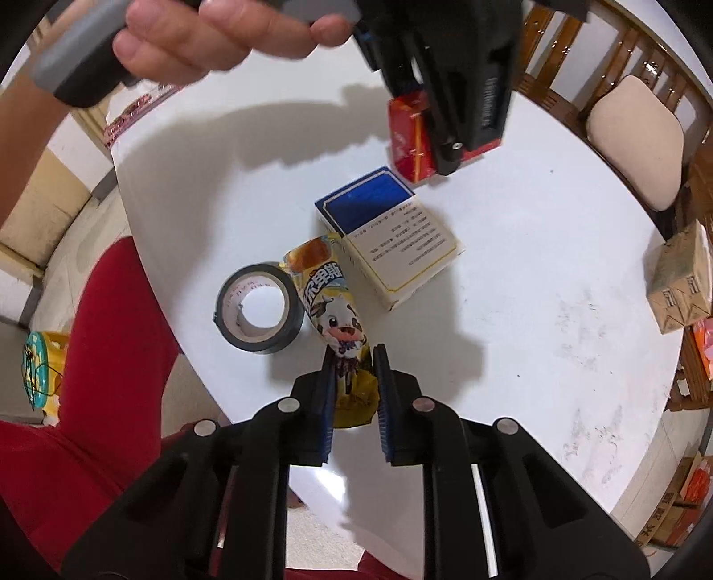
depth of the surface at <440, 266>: 15.3cm
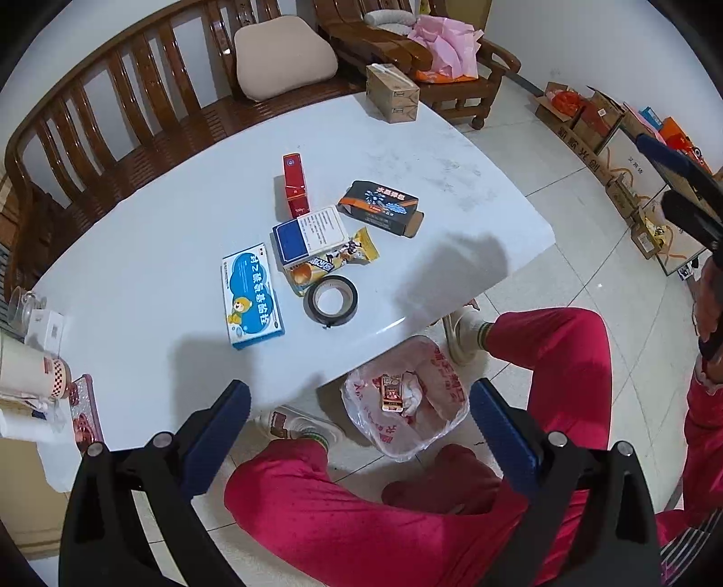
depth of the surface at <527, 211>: 36.5cm
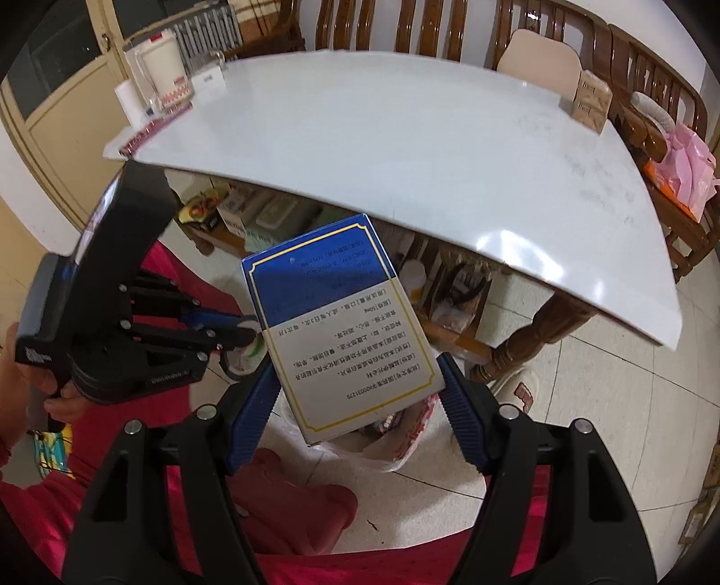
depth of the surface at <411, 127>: 24.2cm
